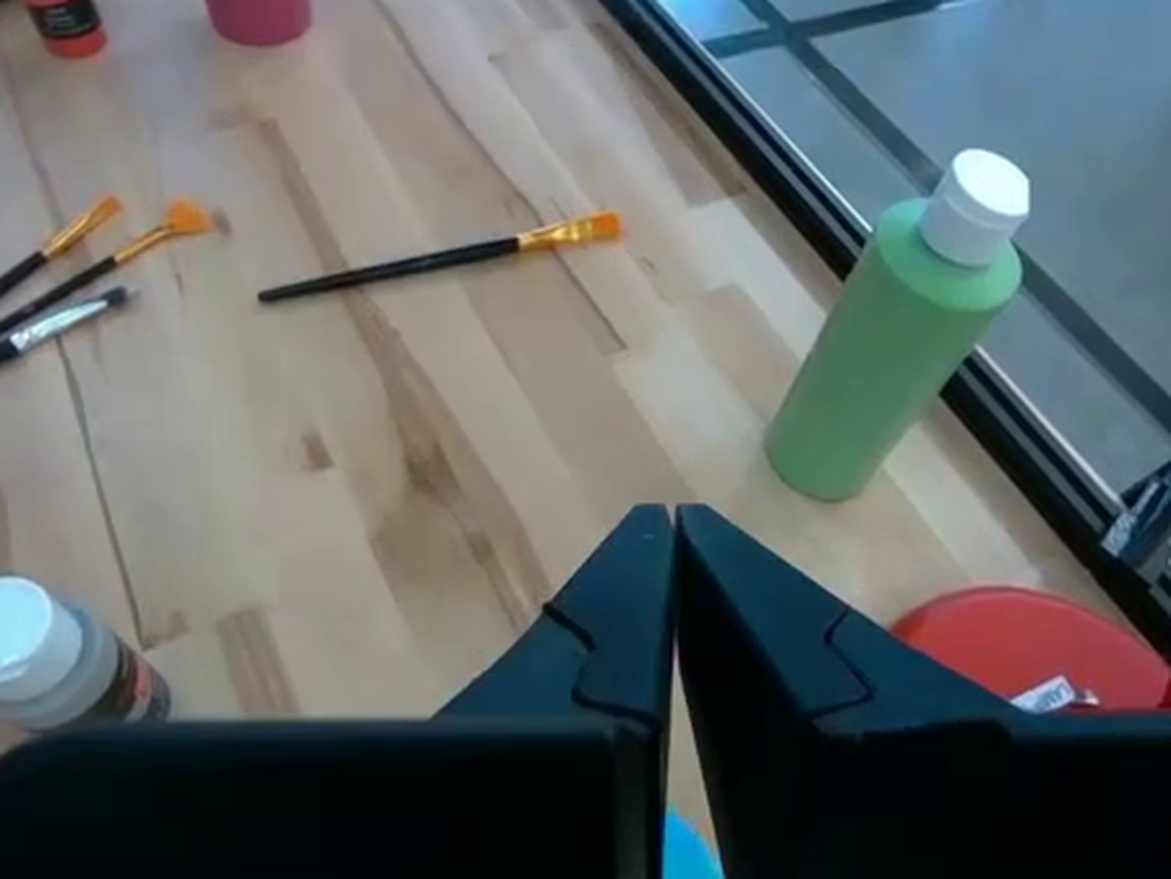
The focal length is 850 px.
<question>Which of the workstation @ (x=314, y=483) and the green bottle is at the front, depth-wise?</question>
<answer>green bottle</answer>
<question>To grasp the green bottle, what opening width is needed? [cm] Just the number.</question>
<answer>4.7</answer>
